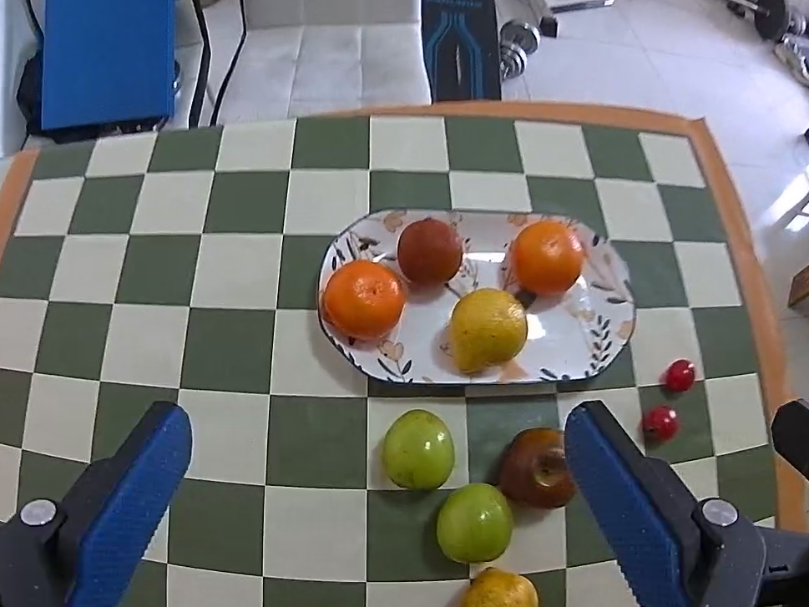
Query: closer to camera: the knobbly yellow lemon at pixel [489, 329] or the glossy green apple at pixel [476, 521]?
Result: The closer one is the glossy green apple.
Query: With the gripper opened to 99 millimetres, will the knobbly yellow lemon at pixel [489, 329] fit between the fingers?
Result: yes
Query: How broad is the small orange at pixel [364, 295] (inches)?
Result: Roughly 2.4 inches.
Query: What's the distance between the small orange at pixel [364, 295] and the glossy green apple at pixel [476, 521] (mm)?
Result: roughly 186 millimetres
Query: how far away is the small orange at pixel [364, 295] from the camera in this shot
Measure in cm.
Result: I'd say 38.5 centimetres.
